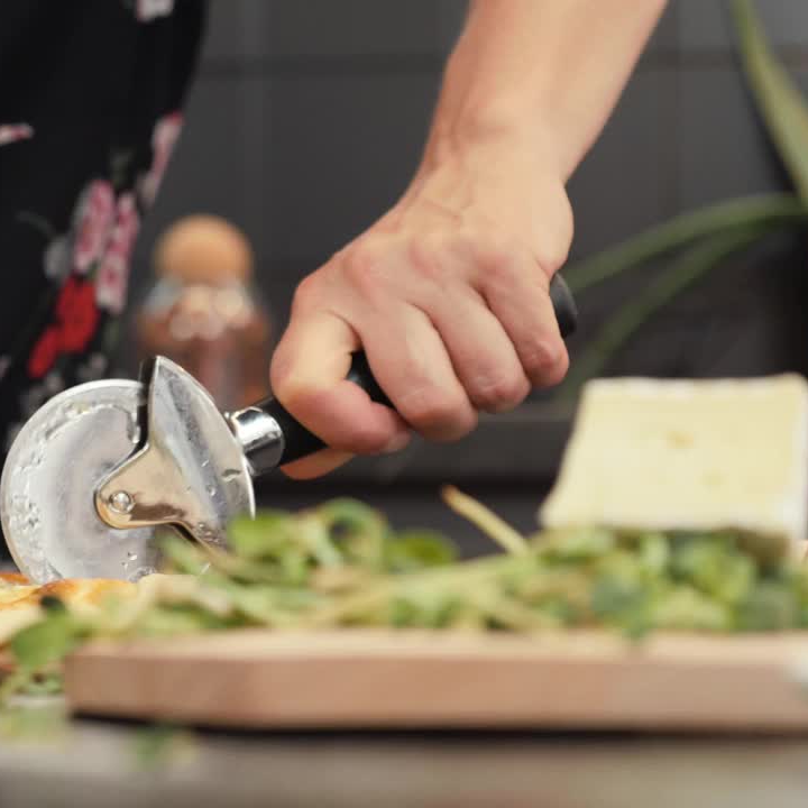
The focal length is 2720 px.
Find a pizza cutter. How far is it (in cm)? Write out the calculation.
Pixel: (147, 469)
Edge pixels: (1, 521), (574, 310)
Span in pixels = √((574 − 1)² + (521 − 310)²) = 611 px
True span ≈ 20.2 cm
Distance = focal length × true span / span in pixels = 2720 × 20.2 / 611 = 89.9 cm
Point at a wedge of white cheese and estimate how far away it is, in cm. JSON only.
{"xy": [691, 459], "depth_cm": 71.5}
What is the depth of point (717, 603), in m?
0.668
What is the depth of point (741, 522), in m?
0.690
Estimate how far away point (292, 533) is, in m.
0.724
